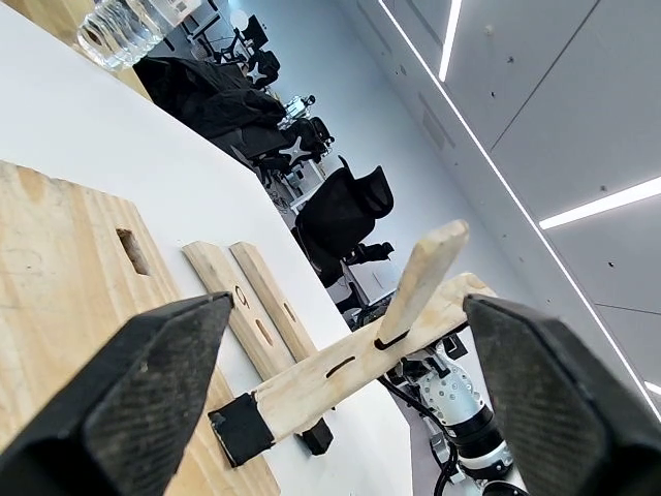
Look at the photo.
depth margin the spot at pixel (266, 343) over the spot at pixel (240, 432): 110 mm
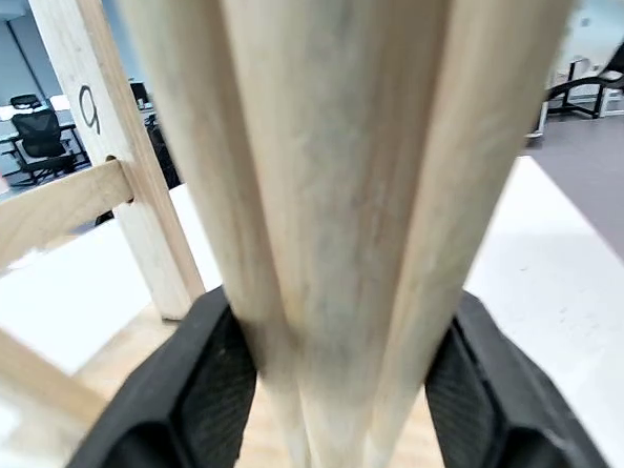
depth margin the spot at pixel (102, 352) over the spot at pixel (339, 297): 176 mm
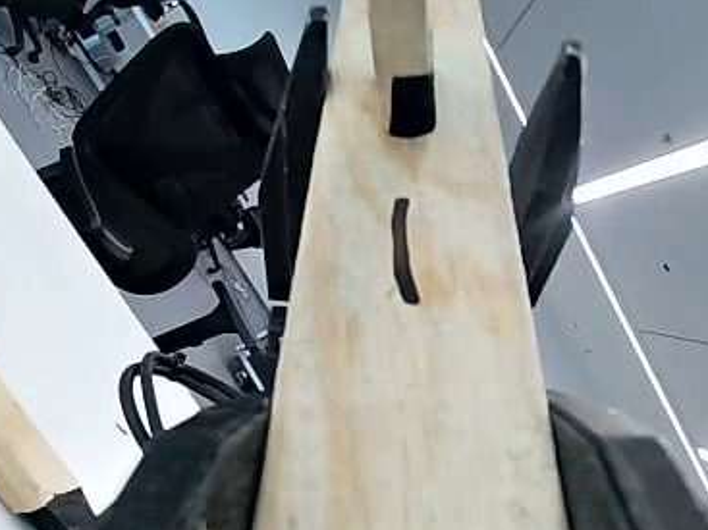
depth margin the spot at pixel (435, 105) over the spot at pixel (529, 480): 55 mm
